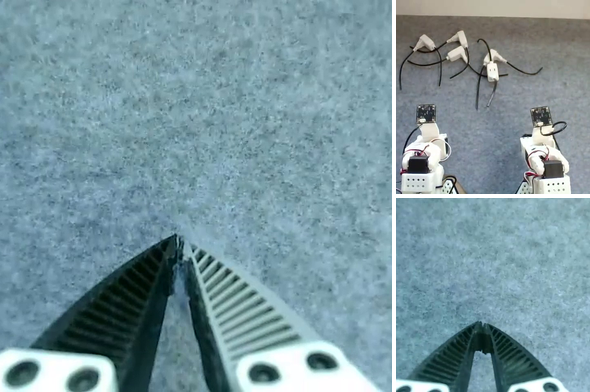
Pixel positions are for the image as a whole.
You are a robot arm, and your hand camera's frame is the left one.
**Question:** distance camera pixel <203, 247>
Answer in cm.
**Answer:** Approximately 13.0 cm

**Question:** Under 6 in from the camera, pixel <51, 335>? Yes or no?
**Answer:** Yes

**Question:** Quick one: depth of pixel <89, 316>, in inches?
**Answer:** Approximately 3.5 in

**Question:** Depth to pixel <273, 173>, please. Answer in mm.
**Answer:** Approximately 135 mm

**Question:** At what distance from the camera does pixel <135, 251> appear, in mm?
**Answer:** Approximately 132 mm

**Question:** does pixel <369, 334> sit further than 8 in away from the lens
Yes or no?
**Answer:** No

